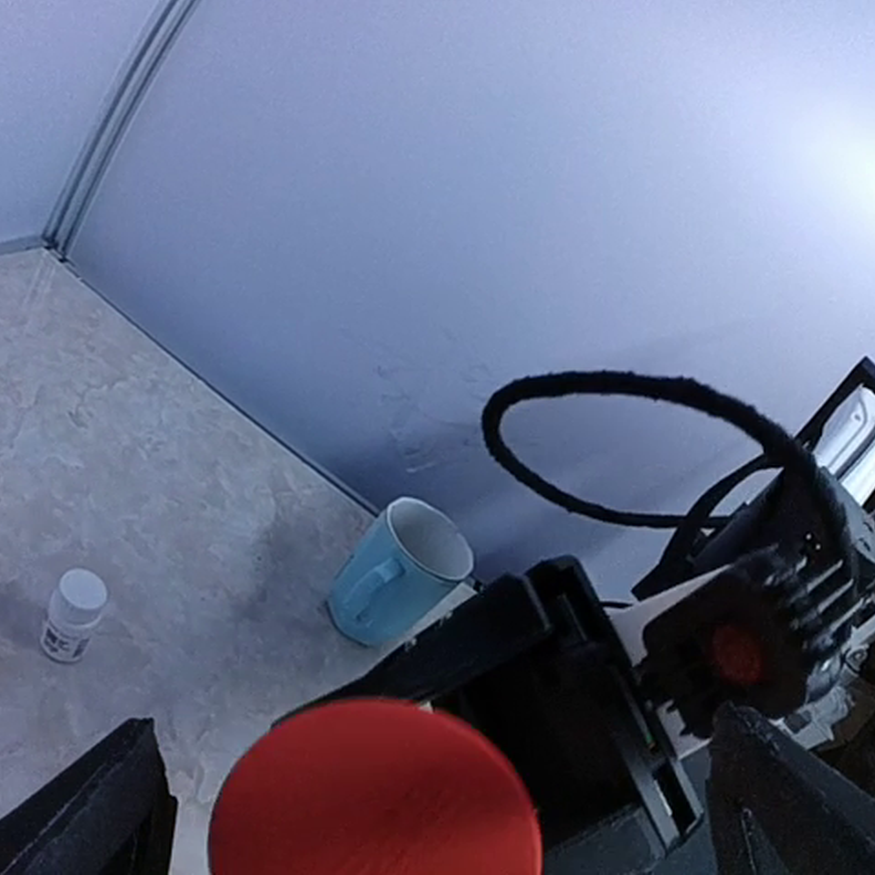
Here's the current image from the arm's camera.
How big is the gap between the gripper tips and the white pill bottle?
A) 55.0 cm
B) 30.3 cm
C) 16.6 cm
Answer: B
